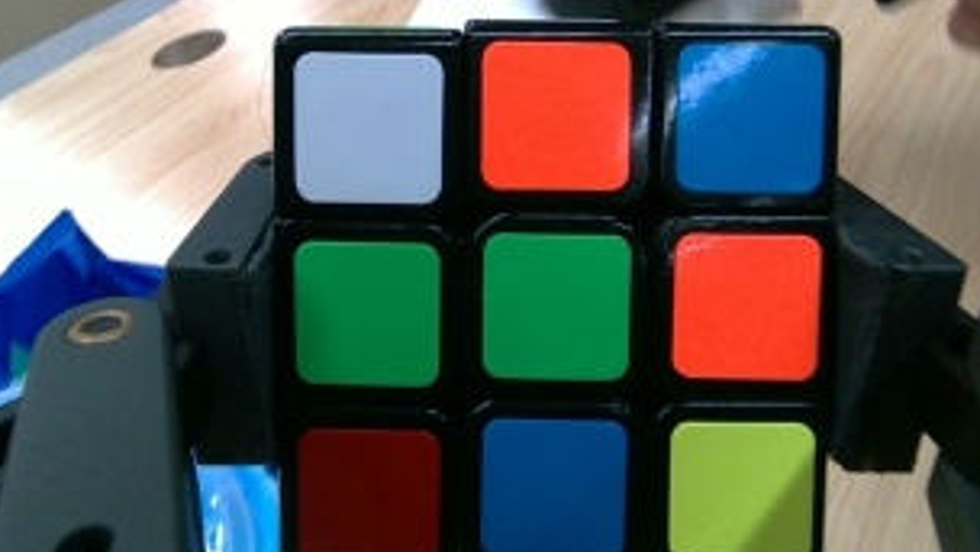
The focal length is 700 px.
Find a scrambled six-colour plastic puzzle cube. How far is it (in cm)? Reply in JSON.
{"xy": [556, 179], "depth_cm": 7.6}
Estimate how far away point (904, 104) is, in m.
0.266
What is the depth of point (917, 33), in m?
0.301
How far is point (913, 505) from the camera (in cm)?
15.6
